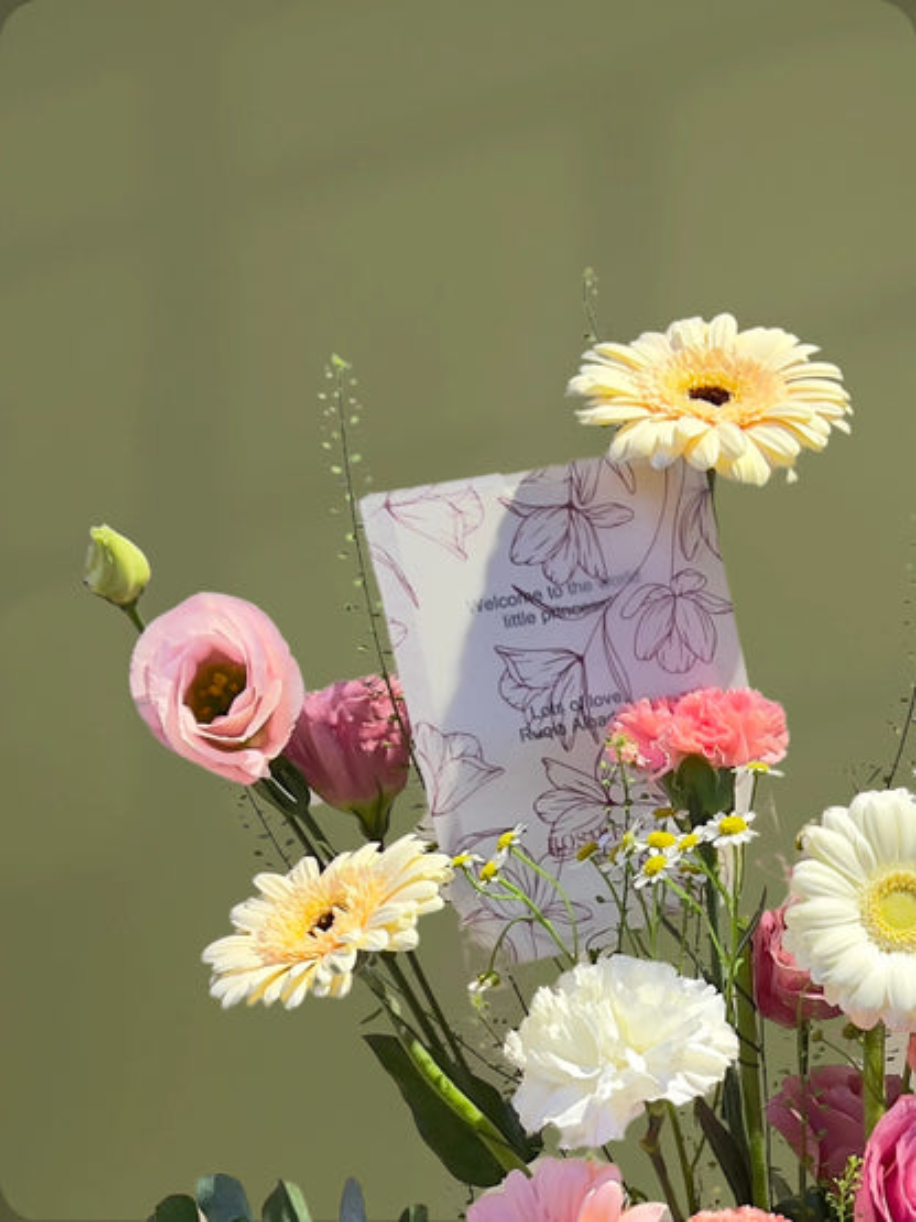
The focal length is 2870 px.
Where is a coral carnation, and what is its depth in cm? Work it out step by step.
Location: (705, 729)
Edges: (608, 729), (787, 729)
Size in pixels = 787 - 608 = 179 px
Actual size ≈ 6.0 cm
Distance = focal length · actual size / size in pixels = 2870 · 6.0 / 179 = 96.2 cm
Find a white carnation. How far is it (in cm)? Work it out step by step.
Location: (617, 1046)
Edges: (516, 1093), (723, 1005)
Size in pixels = √((723 - 516)² + (1093 - 1005)²) = 225 px
Actual size ≈ 6.9 cm
Distance = focal length · actual size / size in pixels = 2870 · 6.9 / 225 = 88.0 cm
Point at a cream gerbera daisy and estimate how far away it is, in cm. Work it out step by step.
Location: (712, 397)
Edges: (569, 388), (848, 406)
Size in pixels = √((848 - 569)² + (406 - 388)²) = 280 px
Actual size ≈ 9.8 cm
Distance = focal length · actual size / size in pixels = 2870 · 9.8 / 280 = 100.5 cm
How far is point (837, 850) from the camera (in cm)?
89.8
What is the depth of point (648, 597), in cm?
99.2
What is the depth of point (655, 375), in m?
1.009
